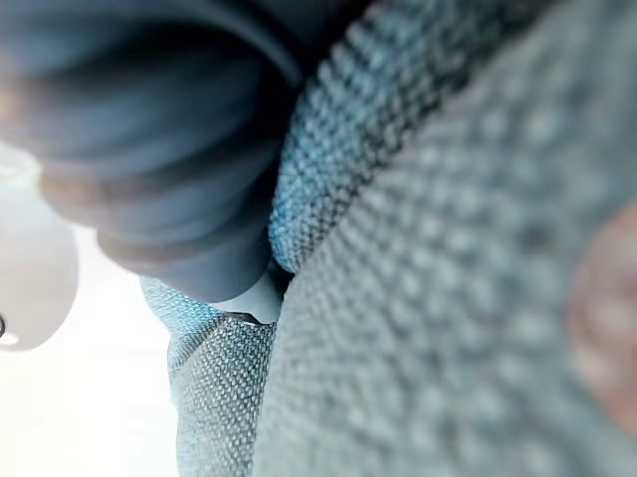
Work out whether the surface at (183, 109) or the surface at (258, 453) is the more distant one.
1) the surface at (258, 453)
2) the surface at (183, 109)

1

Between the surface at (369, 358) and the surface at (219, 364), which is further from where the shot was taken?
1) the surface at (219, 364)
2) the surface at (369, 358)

1

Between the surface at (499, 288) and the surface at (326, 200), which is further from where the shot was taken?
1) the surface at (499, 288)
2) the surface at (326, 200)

2

